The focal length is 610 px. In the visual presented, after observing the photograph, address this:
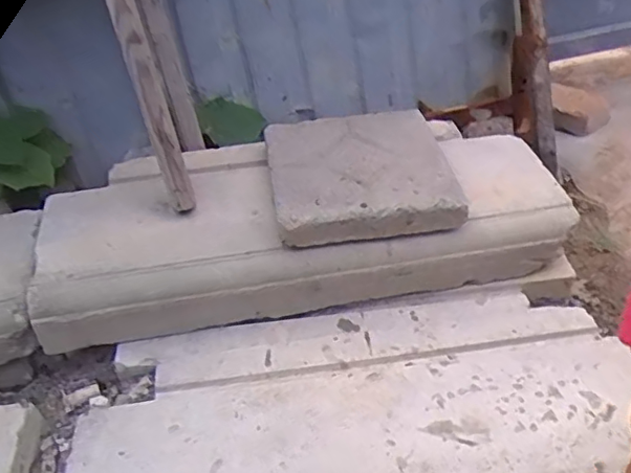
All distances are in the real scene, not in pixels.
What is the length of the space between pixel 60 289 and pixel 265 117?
1.654 ft

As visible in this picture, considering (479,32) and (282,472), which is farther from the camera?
(479,32)

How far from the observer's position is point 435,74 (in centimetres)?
110.6

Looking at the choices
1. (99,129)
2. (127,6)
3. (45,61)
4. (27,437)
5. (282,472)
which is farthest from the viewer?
(99,129)

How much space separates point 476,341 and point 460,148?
32.4 centimetres

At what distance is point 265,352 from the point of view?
0.770 m

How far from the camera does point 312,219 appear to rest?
0.765 meters

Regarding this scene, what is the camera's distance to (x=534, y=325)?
77.5 centimetres

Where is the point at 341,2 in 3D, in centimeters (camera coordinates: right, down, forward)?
(4.4, -40.3, 104.7)

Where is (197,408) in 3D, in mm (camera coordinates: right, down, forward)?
(-138, 201, 710)

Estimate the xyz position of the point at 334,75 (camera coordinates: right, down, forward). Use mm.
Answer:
(34, -280, 1060)

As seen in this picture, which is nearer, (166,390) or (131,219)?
(166,390)

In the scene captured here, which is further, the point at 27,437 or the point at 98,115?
the point at 98,115

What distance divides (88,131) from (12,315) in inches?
14.79

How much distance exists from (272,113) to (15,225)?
468mm

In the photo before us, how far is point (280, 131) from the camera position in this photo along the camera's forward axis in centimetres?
89.9

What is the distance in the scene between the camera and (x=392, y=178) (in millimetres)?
823

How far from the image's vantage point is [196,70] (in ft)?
3.278

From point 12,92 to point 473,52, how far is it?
79.3 cm

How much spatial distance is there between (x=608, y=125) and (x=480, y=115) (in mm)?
336

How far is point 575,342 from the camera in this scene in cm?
75.2

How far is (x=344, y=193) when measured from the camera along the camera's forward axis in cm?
79.4

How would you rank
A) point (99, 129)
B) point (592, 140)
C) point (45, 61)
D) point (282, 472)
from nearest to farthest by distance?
point (282, 472) < point (45, 61) < point (99, 129) < point (592, 140)
